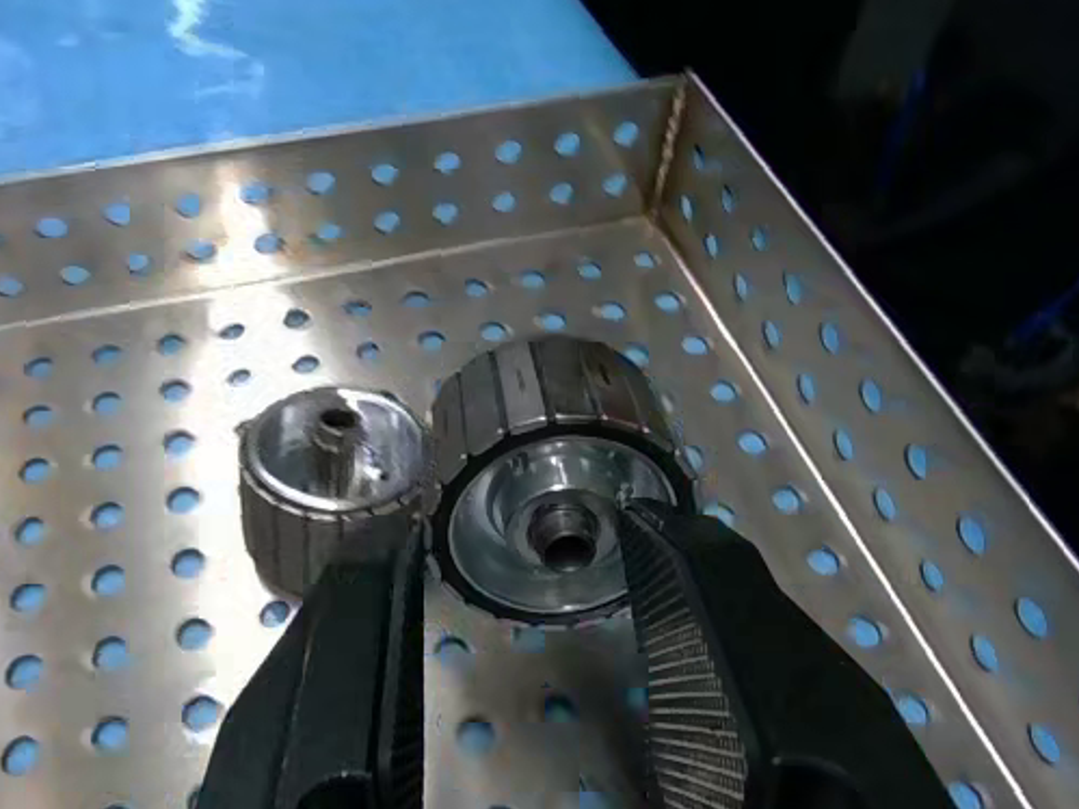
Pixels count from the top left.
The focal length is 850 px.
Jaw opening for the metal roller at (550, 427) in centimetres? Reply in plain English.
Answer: Roughly 3.4 cm.
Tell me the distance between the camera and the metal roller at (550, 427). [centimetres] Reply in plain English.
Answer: Approximately 10.9 cm.
